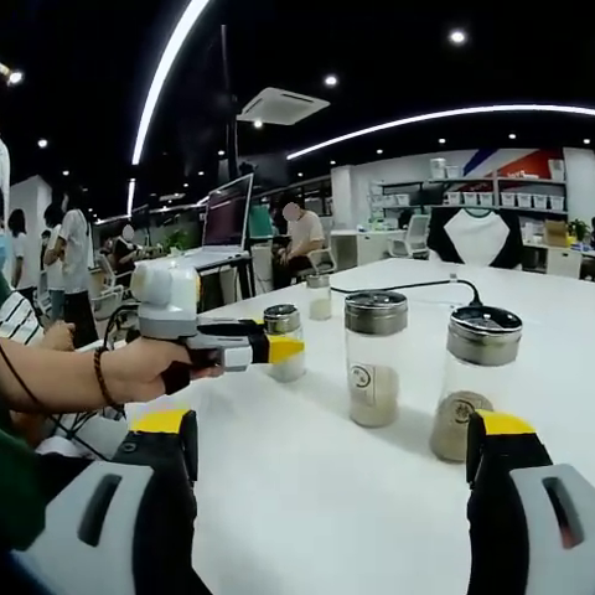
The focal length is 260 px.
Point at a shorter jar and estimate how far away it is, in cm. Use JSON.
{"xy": [374, 312], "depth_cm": 19.6}
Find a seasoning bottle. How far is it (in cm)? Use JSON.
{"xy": [485, 334], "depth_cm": 13.6}
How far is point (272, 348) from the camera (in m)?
0.27
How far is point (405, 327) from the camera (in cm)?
20.6
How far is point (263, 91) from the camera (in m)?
2.10
